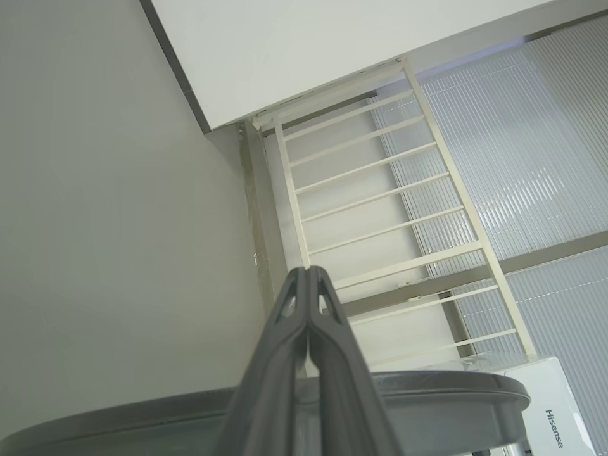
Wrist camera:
point (30, 410) camera distance: 48cm.
farthest of point (21, 261) and point (11, 418): Point (21, 261).
distance from camera to point (66, 306): 58cm.
point (16, 422) vs point (44, 259) closest: Point (16, 422).
point (123, 291) depth value: 71cm.
spatial distance point (123, 291) to point (11, 418): 30cm.
